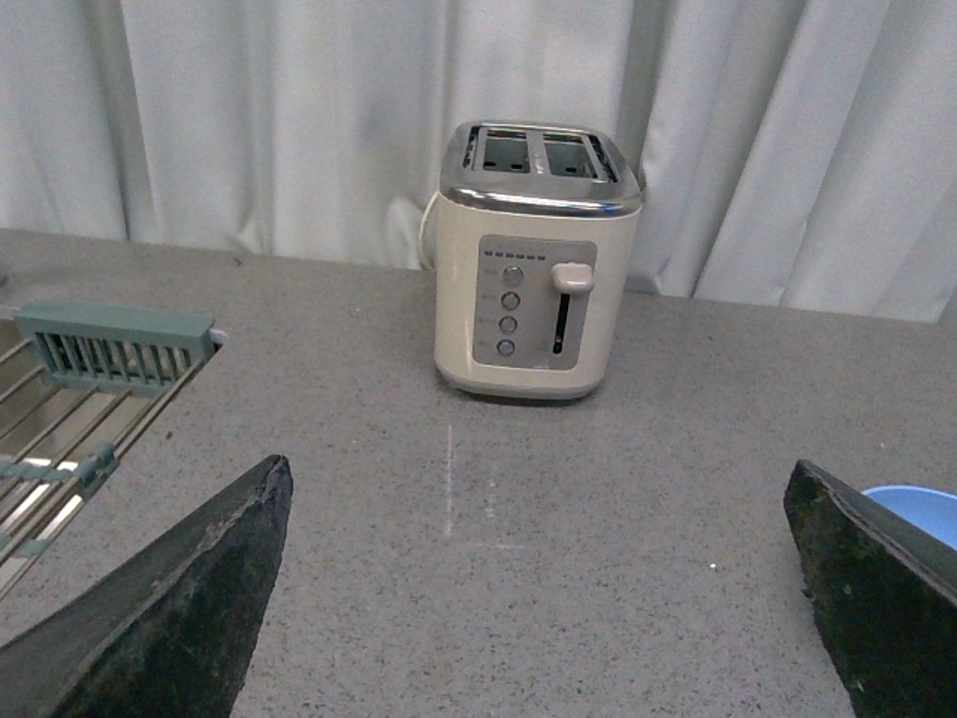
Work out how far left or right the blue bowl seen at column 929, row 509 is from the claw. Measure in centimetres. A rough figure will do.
right: 27
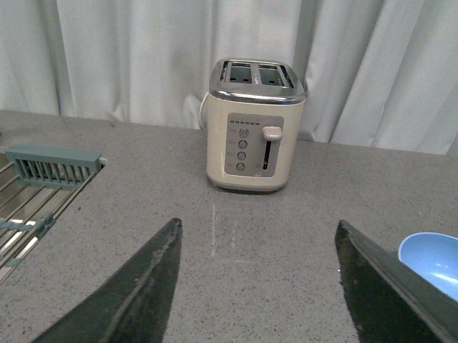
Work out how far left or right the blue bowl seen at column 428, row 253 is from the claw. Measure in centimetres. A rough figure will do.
right: 25
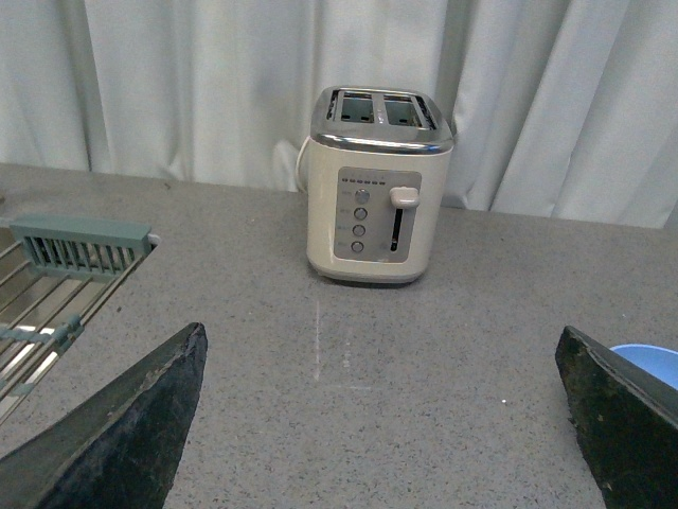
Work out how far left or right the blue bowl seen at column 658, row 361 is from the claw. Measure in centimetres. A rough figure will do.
right: 27
